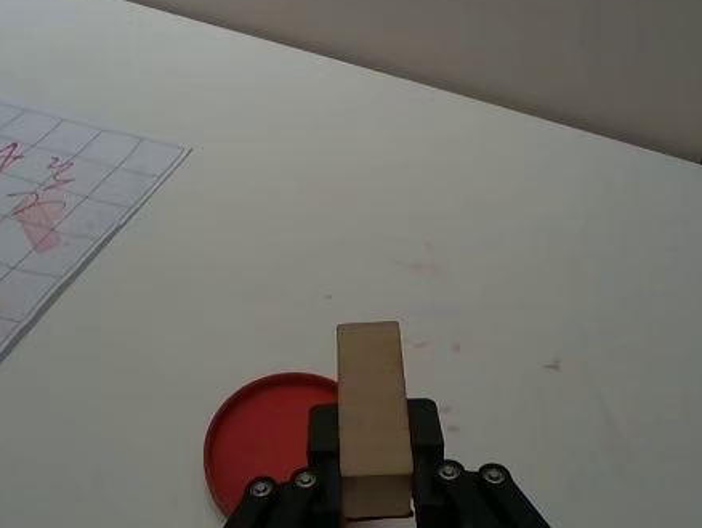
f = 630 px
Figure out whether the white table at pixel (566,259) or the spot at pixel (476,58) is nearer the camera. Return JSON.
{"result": "white table at pixel (566,259)"}

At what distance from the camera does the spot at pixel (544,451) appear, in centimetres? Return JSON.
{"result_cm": 25.0}

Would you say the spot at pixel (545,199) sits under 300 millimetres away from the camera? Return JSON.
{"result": false}

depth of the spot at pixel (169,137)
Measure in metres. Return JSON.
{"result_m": 0.378}

